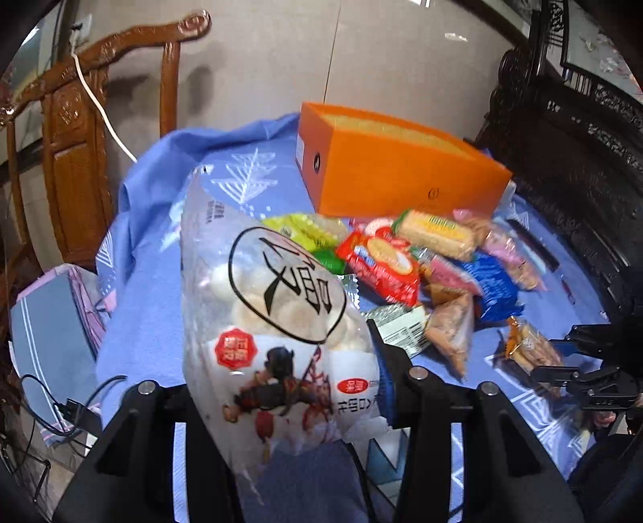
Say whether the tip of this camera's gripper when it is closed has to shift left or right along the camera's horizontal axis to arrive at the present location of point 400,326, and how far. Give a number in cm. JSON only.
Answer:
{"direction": "right", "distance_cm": 6.7}

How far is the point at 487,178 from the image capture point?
30.2 cm

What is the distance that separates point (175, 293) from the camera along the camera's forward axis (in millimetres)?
197

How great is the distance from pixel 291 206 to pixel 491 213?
355 millimetres

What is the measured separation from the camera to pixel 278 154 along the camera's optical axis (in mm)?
458

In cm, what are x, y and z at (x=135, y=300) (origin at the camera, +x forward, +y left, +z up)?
(21.0, 19.5, -3.8)

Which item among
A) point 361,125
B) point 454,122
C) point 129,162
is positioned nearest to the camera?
point 361,125

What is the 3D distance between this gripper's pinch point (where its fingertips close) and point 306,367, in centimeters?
7.0

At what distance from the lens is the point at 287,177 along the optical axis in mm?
386

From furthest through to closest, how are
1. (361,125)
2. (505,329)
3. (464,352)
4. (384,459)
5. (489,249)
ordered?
(361,125)
(489,249)
(505,329)
(464,352)
(384,459)

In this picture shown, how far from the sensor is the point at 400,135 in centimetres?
44.7

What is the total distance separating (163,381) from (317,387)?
14.3 centimetres

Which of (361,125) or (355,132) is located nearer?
(355,132)

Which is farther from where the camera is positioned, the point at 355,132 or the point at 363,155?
the point at 363,155

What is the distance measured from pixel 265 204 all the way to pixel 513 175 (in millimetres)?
689

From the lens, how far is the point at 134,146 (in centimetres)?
44.6

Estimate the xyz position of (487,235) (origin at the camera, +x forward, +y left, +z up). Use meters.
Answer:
(0.246, -0.204, 0.036)

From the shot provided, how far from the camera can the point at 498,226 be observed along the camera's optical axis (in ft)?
0.826

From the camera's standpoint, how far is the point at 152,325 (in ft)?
0.552

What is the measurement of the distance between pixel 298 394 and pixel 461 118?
0.803 meters

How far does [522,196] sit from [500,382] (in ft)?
1.967

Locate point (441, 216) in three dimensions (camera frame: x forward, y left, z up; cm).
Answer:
(34.3, -18.9, 7.5)

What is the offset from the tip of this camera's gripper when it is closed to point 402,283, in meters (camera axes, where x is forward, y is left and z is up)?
(0.065, -0.070, 0.019)

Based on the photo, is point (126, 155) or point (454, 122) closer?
point (126, 155)

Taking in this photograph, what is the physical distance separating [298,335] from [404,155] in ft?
0.876

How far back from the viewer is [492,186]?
317mm

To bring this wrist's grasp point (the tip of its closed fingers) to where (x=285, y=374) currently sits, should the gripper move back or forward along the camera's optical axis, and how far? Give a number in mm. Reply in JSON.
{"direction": "back", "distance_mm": 74}
